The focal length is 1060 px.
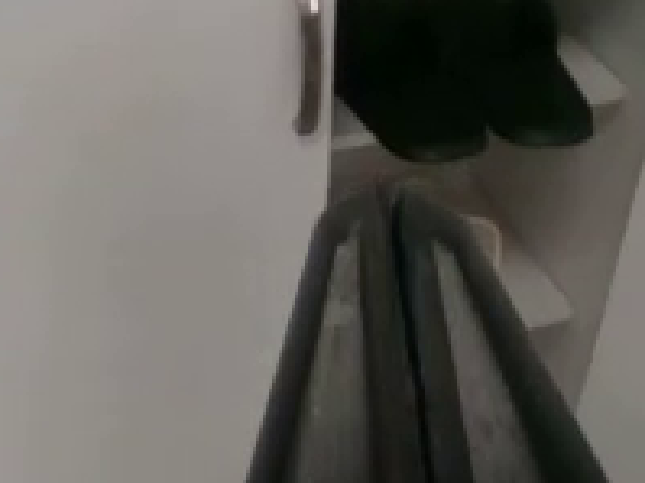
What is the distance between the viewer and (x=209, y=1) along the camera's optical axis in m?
0.459

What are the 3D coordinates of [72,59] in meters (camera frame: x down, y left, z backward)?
(-0.077, 0.106, -0.450)

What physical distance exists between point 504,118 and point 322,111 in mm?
157

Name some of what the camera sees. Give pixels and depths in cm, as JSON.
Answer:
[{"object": "shut door", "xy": [66, 254], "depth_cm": 51.0}, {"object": "slim curved metal handle", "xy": [309, 53], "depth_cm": 48.4}, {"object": "black slippers", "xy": [465, 59], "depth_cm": 66.9}]

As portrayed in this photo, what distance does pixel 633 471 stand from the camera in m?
0.785

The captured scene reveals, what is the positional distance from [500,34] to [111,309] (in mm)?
320

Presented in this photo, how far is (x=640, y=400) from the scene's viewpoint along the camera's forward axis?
74.8cm

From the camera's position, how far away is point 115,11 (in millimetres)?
445

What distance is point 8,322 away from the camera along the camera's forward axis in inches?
20.50

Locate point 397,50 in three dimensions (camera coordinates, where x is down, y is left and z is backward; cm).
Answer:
(-12.0, -4.6, -67.2)

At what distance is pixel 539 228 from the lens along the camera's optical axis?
2.734ft

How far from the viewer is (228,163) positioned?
1.689 feet

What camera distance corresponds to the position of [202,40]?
0.469 m
